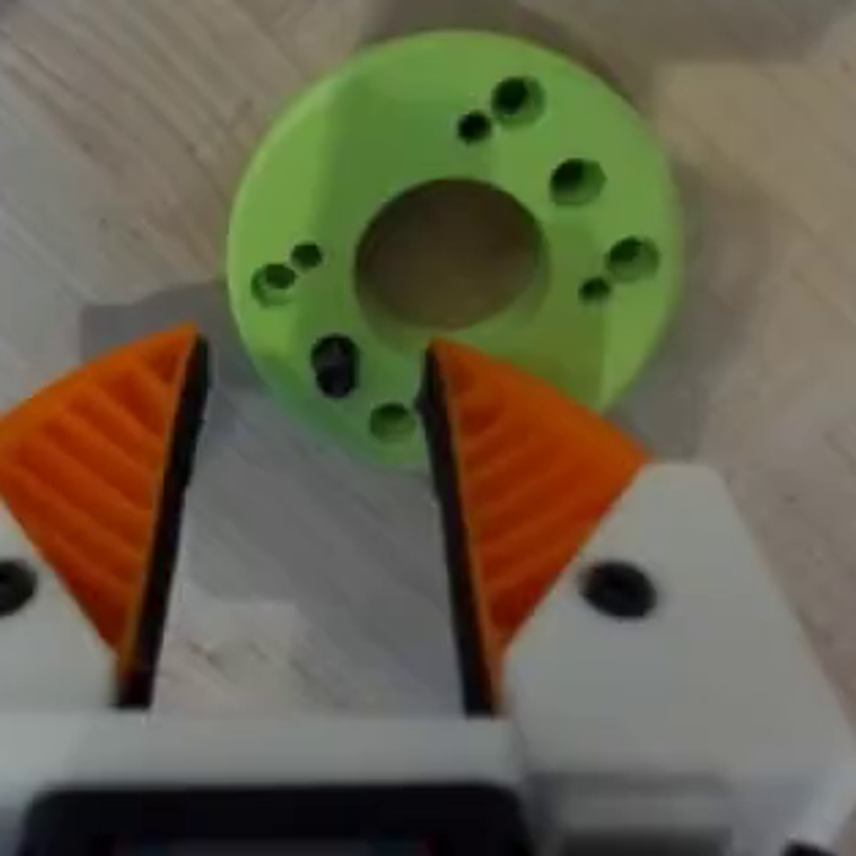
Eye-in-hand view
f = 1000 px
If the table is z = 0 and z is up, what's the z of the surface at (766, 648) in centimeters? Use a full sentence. Relative to the table, the height of the surface at (766, 648) is 11.6 cm.
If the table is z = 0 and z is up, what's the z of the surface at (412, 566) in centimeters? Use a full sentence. Relative to the table, the height of the surface at (412, 566) is 0.0 cm.
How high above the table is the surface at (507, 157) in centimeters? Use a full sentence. The surface at (507, 157) is 2.0 cm above the table.
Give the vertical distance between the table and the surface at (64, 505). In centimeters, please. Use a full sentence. Measured up from the table, the surface at (64, 505) is at 9.5 cm.
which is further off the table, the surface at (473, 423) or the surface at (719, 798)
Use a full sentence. Of the surface at (473, 423) and the surface at (719, 798), the surface at (719, 798) is higher.
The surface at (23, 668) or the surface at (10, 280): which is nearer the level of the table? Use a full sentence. The one that's lower is the surface at (10, 280).
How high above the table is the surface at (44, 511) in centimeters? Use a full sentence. Relative to the table, the height of the surface at (44, 511) is 9.7 cm.
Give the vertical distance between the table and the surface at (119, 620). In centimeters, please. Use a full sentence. Measured up from the table, the surface at (119, 620) is at 11.6 cm.
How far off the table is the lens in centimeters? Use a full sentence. The lens's height over the table is 20.9 cm.
